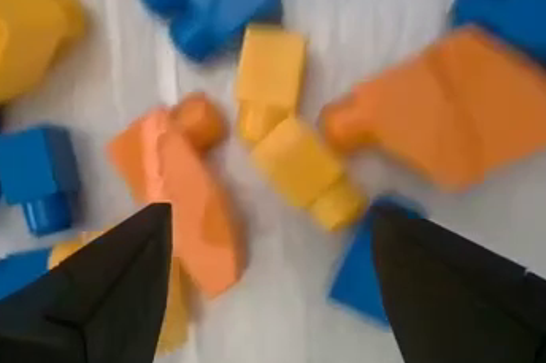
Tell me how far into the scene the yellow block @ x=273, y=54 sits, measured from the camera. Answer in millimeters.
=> 251 millimeters, roughly.
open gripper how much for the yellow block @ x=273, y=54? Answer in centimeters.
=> Probably around 3.1 centimeters.
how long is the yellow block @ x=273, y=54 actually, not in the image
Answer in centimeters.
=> About 5.5 centimeters.
